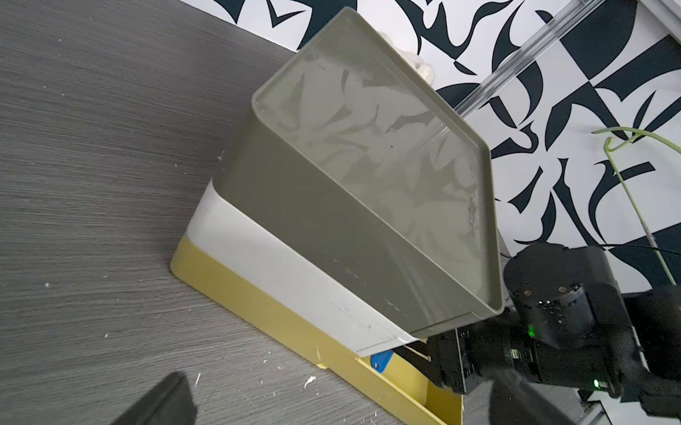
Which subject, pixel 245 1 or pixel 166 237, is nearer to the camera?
pixel 166 237

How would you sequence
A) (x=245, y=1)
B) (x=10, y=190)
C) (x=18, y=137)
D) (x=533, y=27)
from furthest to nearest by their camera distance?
(x=533, y=27) → (x=245, y=1) → (x=18, y=137) → (x=10, y=190)

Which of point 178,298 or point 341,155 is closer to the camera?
point 341,155

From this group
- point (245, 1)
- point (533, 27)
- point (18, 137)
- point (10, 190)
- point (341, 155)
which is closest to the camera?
point (341, 155)

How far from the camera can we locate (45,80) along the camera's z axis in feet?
1.03

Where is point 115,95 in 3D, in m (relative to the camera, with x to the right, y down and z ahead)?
(-0.254, -0.123, 0.352)

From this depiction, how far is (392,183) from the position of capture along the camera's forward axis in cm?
21.7

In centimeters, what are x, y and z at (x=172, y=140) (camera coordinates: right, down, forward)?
(-19.7, -8.0, 36.8)

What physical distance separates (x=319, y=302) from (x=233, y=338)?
0.11m

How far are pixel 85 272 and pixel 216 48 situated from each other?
1.205 ft

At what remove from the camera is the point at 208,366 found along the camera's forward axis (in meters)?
0.28

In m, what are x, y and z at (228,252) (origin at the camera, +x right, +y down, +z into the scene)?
(-0.086, 0.029, 0.243)

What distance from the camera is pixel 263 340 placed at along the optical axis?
0.33 meters

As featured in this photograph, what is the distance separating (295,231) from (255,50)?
453 millimetres

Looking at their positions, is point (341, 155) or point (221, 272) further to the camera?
point (221, 272)

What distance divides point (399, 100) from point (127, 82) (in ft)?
1.05

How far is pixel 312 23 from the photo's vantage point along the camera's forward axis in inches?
23.55

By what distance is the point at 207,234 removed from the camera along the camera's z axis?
234 mm

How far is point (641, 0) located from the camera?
643 mm

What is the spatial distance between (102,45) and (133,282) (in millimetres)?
282

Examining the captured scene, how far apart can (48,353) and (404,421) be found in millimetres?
349

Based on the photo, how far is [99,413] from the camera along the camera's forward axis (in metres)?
0.23

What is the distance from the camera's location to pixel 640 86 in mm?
654
